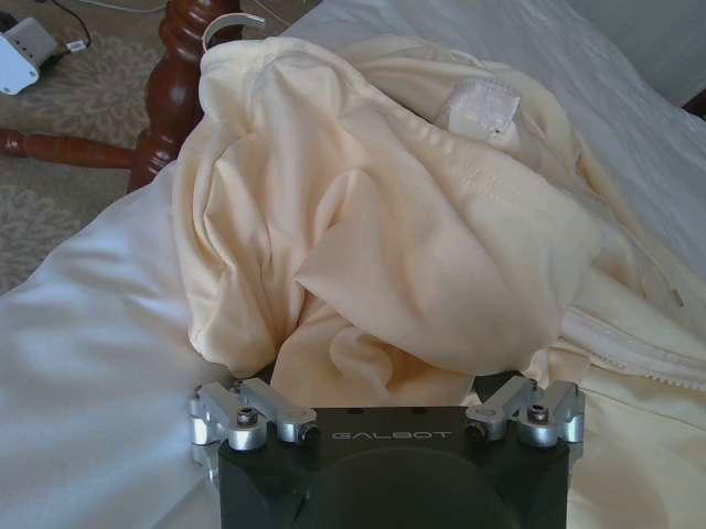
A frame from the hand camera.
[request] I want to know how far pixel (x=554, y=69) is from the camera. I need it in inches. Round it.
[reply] Approximately 27 inches
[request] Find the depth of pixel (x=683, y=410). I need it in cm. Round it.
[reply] Approximately 24 centimeters
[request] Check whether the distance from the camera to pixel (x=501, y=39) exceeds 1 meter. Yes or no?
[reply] No
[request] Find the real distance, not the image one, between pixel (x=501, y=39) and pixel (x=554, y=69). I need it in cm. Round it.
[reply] Approximately 14 centimeters
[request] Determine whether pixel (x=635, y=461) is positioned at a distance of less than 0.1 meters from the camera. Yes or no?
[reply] No
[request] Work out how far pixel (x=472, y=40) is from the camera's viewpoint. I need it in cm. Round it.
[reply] Approximately 54 centimeters
